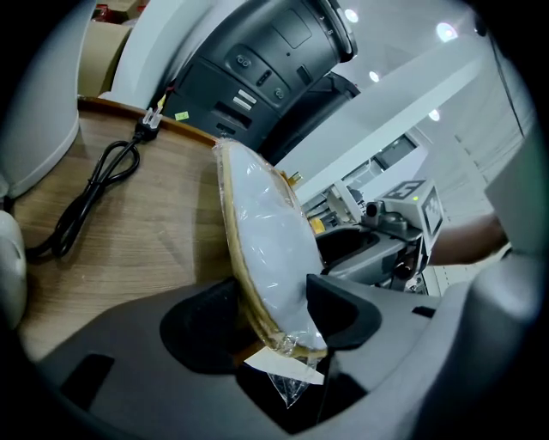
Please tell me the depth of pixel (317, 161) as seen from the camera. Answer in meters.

Approximately 0.601 meters.

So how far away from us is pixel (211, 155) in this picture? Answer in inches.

Approximately 7.4 inches.

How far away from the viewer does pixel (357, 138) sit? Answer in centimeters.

Approximately 47.6 centimeters.

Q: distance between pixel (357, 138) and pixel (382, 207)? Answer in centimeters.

Approximately 52.8 centimeters.

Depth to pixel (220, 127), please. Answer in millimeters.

Approximately 538 millimeters.

